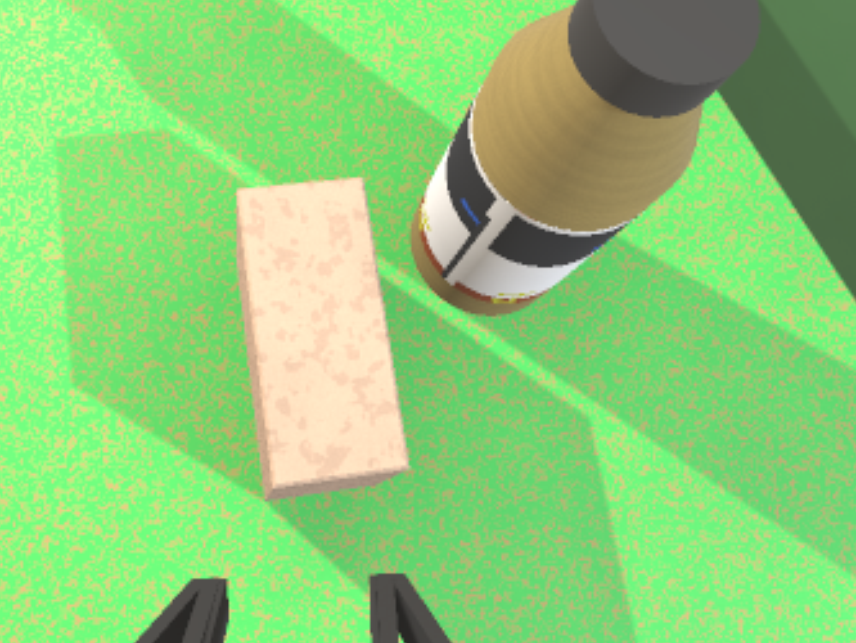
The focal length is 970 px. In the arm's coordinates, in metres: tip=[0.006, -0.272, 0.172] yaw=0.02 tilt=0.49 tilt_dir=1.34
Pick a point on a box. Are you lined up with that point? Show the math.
Box: at (317, 340)
Where the gripper would land: (263, 572)
Offset right in the image: about 0.011 m
Offset up in the image: about 0.051 m
Image right, in the arm's axes = (cos(yaw), sin(yaw)) = (cos(0.02), sin(0.02)) = (1.000, 0.020)
Image up, in the arm's axes = (-sin(yaw), cos(yaw)) = (-0.020, 1.000)
Move = offset right * image right + offset up * image up = 0.011 * (1.000, 0.020) + 0.051 * (-0.020, 1.000) = (0.010, 0.051) m
Target = tip + move = (0.006, -0.272) + (0.010, 0.051) = (0.016, -0.221) m
Length of the move = sqrt(0.010^2 + 0.051^2) = 0.052 m
Lined up (within 0.02 m)? 0.052 >= 0.02, so no
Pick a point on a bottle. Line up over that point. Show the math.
Bottle: at (582, 122)
Where the gripper would land: (263, 572)
Offset right in the image: about 0.057 m
Offset up in the image: about 0.082 m
Image right, in the arm's axes = (cos(yaw), sin(yaw)) = (cos(0.02), sin(0.02)) = (1.000, 0.020)
Image up, in the arm's axes = (-sin(yaw), cos(yaw)) = (-0.020, 1.000)
Move = offset right * image right + offset up * image up = 0.057 * (1.000, 0.020) + 0.082 * (-0.020, 1.000) = (0.055, 0.083) m
Target = tip + move = (0.006, -0.272) + (0.055, 0.083) = (0.061, -0.189) m
Length of the move = sqrt(0.055^2 + 0.083^2) = 0.100 m
Lined up before moving (within 0.02 m)? 0.100 >= 0.02, so no
